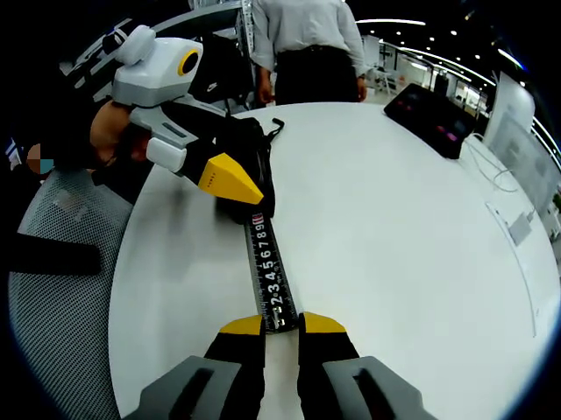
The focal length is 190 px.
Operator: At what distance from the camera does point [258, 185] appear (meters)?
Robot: 0.161
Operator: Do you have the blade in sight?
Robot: yes
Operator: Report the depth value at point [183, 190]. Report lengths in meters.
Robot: 0.245
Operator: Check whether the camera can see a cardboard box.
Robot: no
